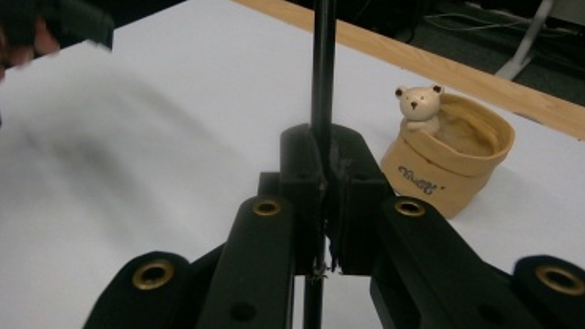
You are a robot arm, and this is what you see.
<question>How wide must the gripper open to fit around the small white bear?
a. 1.0 inches
b. 0.5 inches</question>
<answer>a. 1.0 inches</answer>
<question>How far from the camera would you say the small white bear is?
a. 9.7 inches
b. 6.0 inches</question>
<answer>a. 9.7 inches</answer>
